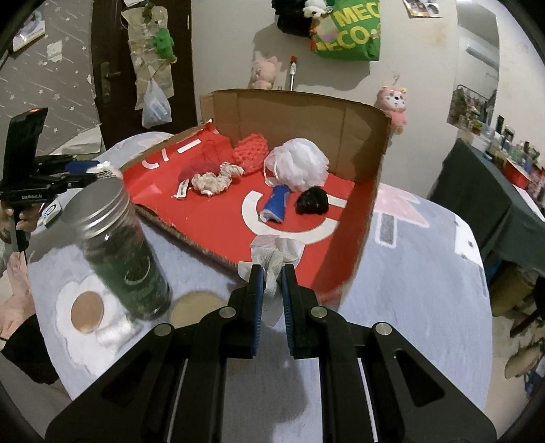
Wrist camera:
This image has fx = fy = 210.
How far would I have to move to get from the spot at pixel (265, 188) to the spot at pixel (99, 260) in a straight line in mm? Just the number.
256

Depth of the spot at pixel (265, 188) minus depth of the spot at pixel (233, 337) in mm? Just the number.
261

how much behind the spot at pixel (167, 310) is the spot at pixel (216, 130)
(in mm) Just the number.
259

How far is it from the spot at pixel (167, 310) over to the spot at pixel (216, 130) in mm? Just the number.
387

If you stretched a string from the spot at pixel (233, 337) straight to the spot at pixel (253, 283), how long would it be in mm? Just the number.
33

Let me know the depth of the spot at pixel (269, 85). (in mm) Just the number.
1054

